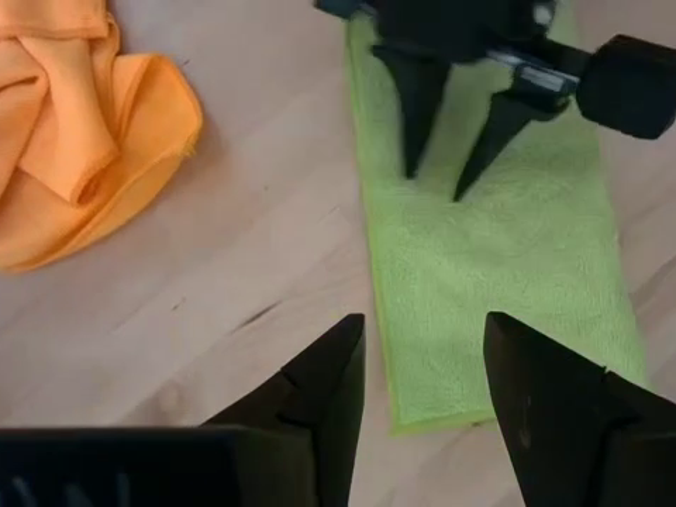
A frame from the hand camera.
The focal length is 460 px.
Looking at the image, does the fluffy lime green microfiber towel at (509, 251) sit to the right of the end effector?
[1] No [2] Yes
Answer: 2
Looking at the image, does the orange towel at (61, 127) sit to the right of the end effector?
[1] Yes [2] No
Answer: 2
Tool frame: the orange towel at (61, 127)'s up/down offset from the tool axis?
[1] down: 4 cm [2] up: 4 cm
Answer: 2
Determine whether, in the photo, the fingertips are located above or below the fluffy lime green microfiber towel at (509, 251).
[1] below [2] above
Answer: 1
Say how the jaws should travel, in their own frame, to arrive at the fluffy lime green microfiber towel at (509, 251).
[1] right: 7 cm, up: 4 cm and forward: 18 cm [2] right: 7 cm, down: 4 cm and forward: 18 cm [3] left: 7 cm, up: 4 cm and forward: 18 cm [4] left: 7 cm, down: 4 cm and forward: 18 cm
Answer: 2
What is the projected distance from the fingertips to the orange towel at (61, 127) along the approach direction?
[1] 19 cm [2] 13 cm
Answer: 1
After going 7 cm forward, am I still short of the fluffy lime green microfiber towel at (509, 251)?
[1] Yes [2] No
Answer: 1
